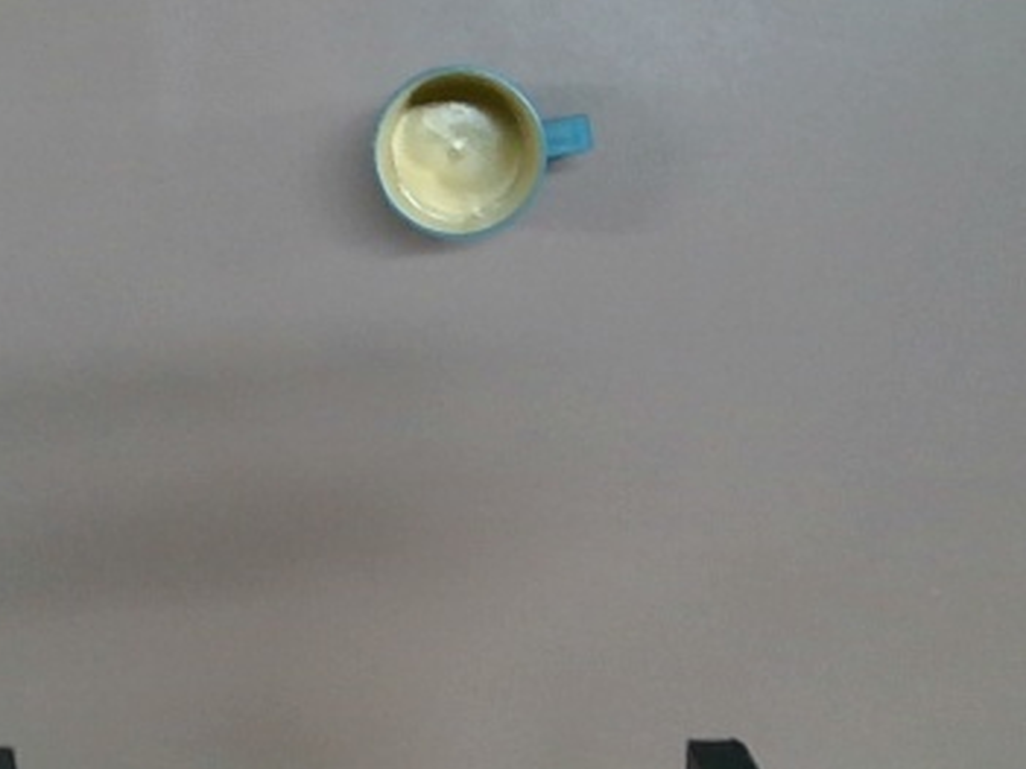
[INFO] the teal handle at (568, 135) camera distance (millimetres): 599
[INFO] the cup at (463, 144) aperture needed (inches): 3.5
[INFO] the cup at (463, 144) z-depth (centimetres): 61.1
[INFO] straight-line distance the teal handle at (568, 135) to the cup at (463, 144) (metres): 0.057
